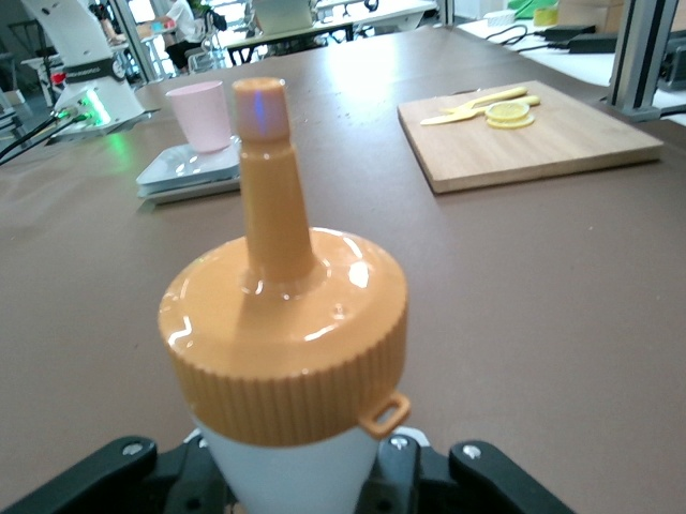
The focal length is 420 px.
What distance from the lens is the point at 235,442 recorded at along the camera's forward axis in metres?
0.076

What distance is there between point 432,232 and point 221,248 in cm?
32.0

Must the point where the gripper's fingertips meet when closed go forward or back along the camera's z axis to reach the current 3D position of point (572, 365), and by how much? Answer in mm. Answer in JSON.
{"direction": "forward", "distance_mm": 82}

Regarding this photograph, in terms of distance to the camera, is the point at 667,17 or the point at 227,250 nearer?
the point at 227,250

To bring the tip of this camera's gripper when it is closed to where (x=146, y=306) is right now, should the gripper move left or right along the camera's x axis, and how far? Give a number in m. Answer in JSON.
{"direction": "left", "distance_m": 0.168}

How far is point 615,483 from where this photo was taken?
0.625 feet

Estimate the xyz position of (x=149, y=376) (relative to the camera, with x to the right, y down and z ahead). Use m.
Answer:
(-0.141, 0.085, 0.297)

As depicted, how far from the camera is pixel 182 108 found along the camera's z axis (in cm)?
54.8

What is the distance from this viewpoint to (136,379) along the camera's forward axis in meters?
0.297

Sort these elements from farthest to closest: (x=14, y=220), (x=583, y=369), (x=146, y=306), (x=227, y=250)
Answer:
1. (x=14, y=220)
2. (x=146, y=306)
3. (x=583, y=369)
4. (x=227, y=250)

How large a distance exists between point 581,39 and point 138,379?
1.050 meters

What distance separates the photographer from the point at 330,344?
6.7cm

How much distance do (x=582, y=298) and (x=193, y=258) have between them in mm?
353

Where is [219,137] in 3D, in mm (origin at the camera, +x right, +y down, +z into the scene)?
(-179, -171, 585)

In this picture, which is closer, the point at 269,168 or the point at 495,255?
the point at 269,168

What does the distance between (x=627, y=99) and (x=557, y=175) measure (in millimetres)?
207

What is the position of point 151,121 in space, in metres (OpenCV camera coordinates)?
(-0.484, -0.342, 1.027)

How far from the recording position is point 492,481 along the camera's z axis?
9.9 centimetres

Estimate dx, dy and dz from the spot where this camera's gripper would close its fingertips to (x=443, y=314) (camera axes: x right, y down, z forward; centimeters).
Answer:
(8.1, -2.0, 13.6)

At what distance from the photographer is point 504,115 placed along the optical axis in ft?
1.826

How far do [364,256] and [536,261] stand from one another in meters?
0.286

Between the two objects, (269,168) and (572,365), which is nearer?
(269,168)

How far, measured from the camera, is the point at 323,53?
4.960 ft

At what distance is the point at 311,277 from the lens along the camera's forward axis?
0.256 feet

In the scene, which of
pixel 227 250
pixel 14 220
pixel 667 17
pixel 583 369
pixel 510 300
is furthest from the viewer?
pixel 14 220

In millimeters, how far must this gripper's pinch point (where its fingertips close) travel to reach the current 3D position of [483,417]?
112

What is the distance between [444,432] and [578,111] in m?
0.498
